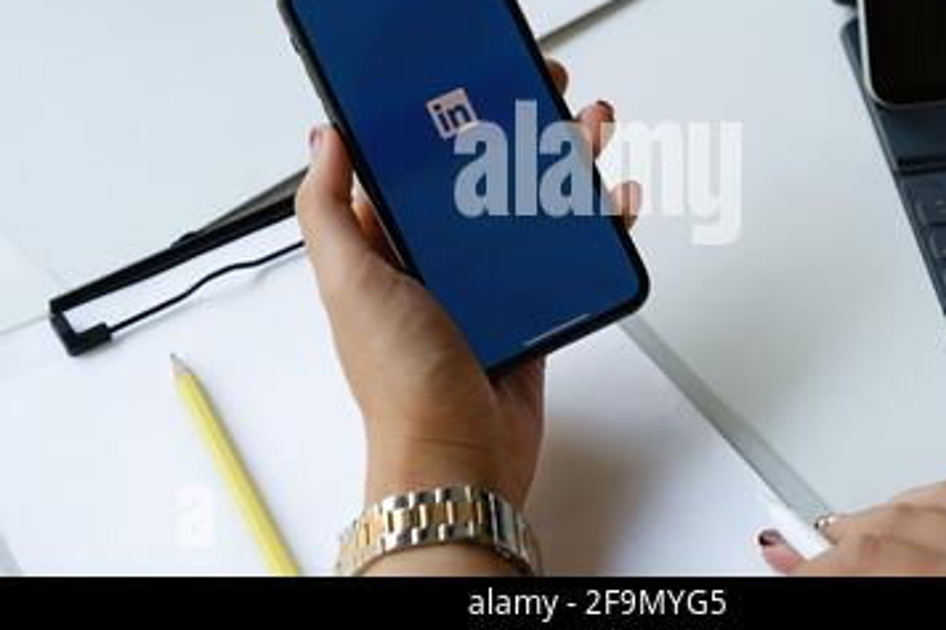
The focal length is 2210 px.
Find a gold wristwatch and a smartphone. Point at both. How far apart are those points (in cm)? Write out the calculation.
Gold wristwatch: at (439, 527), depth ≈ 67.1 cm
Smartphone: at (466, 139), depth ≈ 72.3 cm
Difference in the image plane ≈ 11.9 cm
Depth difference = 72.3 − 67.1 = 5.2 cm
Straight-line distance = √(difference in the image plane² + depth difference²) = √(11.9² + 5.2²) = 13.0 cm
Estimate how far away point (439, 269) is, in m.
0.717
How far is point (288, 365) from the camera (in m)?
0.740
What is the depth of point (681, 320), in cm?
75.7
